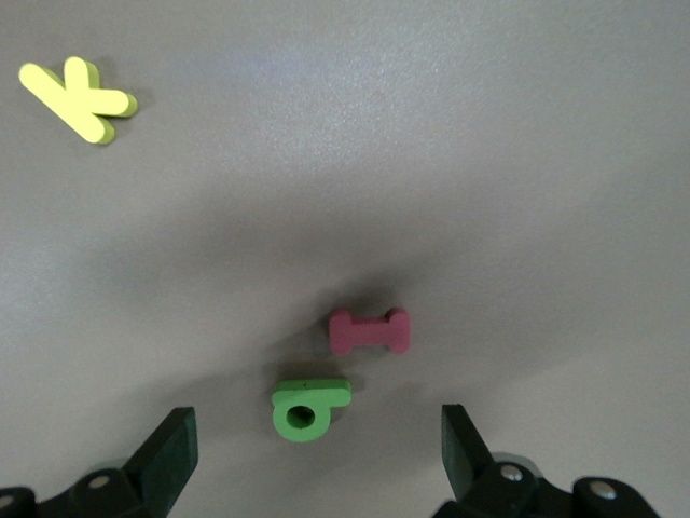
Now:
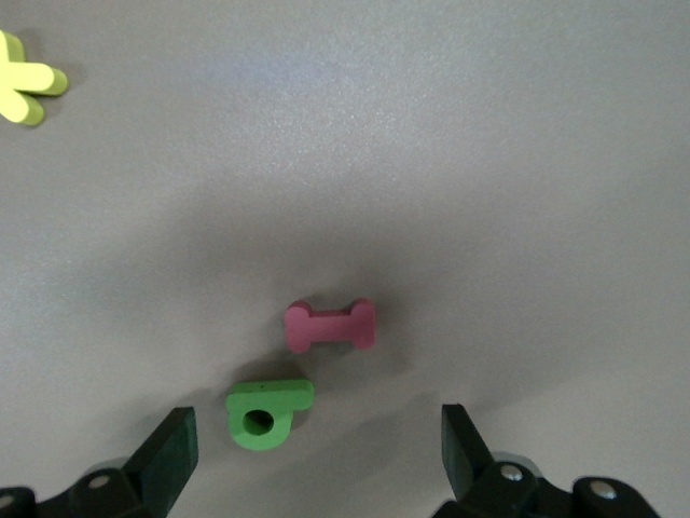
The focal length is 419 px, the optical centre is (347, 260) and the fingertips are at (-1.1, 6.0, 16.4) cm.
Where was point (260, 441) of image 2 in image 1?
[302, 434]
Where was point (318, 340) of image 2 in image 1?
[359, 344]
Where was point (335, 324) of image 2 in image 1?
[375, 330]
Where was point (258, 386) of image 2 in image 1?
[301, 384]
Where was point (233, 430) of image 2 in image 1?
[277, 423]
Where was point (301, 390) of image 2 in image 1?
[340, 389]
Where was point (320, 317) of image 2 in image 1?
[361, 324]
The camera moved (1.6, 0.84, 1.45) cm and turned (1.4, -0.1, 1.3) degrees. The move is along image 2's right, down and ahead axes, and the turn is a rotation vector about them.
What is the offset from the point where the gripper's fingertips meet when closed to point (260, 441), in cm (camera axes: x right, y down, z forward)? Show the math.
Match in image 1: (302, 434)
Lens distortion: small
Without the rotation = (302, 434) rotated by (-1.4, 0.1, -1.3) degrees = (306, 447)
Shift in x = 306 - 260 = 46 px
Pixels from centre = 306 - 347 = -41 px
Depth = (focal length · move right - pixels from centre · move ahead) / shift = (419 · 1.6 - (-41) · 1.45) / 46 = (670.4 - (-59.45)) / 46 = 729.85 / 46 = 15.9 cm
Right of the camera = (x - centre x) · depth / focal length = (260 - 347) · 15.9 / 419 = -3.3 cm
Down from the camera = (y - centre y) · depth / focal length = (441 - 260) · 15.9 / 419 = 6.9 cm
From the fingertips = (right, down, depth) - fingertips = (-3.3, 6.9, 15.9) - (-1.1, 6.0, 16.4) = (-2.2, 0.9, -0.5) cm
Between the fingers? maybe
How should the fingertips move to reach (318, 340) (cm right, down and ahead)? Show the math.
Match in image 1: (359, 344)
Lens distortion: small
Without the rotation = (359, 344) rotated by (-1.4, 0.1, -1.3) degrees = (362, 354)
Shift in x = 362 - 318 = 44 px
Pixels from centre = 362 - 347 = 15 px
Depth = (focal length · move right - pixels from centre · move ahead) / shift = (419 · 1.6 - 15 · 1.45) / 44 = (670.4 - 21.75) / 44 = 648.65 / 44 = 14.7 cm
Right of the camera = (x - centre x) · depth / focal length = (318 - 347) · 14.7 / 419 = -1.0 cm
Down from the camera = (y - centre y) · depth / focal length = (340 - 260) · 14.7 / 419 = 2.8 cm
From the fingertips = (right, down, depth) - fingertips = (-1.0, 2.8, 14.7) - (-1.1, 6.0, 16.4) = (0.1, -3.2, -1.7) cm
Between the fingers? no
